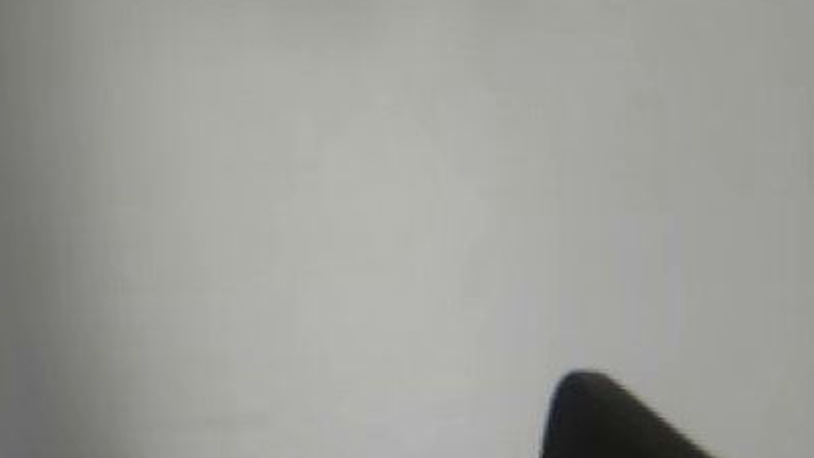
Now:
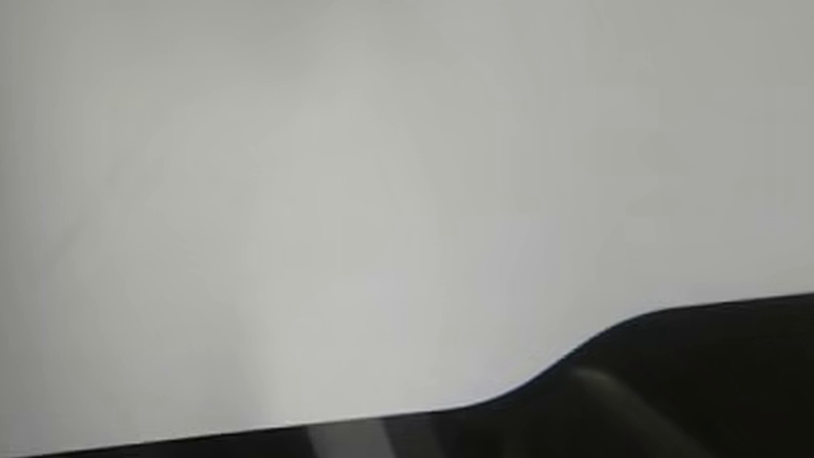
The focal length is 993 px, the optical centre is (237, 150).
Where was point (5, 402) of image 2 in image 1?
out of view
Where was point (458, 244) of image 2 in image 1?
out of view
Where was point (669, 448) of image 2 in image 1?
on the gripper
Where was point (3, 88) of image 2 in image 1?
out of view
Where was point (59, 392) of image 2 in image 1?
out of view
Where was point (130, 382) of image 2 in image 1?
out of view
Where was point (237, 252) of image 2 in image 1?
out of view
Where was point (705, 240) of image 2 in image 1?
out of view
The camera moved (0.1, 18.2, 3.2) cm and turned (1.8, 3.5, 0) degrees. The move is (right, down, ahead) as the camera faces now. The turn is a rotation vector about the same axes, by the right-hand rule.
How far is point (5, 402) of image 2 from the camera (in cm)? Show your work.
In image 1: out of view, so can't triangulate
Depth by eye ~ 25.8 cm
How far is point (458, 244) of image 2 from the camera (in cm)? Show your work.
In image 1: out of view, so can't triangulate
Depth by eye ~ 25.2 cm
